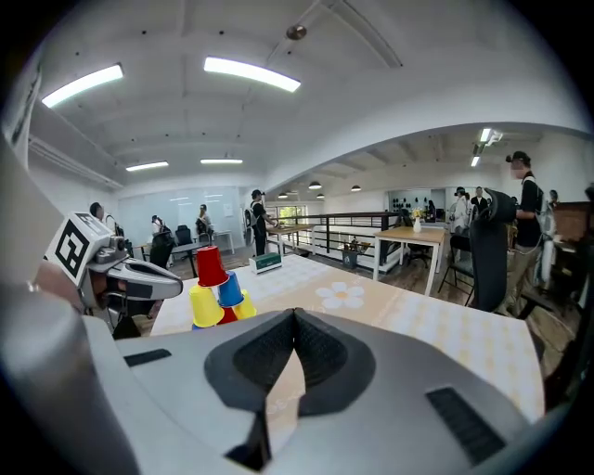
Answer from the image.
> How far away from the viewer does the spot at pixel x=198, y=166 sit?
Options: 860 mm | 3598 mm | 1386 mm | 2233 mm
3598 mm
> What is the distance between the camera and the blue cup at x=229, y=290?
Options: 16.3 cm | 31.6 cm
31.6 cm
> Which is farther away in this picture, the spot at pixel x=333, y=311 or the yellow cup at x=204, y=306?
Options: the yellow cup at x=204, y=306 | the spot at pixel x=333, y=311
the spot at pixel x=333, y=311
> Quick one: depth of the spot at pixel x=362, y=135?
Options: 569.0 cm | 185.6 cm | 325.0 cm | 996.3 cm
185.6 cm
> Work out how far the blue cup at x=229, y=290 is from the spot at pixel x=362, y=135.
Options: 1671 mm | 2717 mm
2717 mm
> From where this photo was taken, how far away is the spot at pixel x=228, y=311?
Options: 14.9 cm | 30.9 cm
30.9 cm
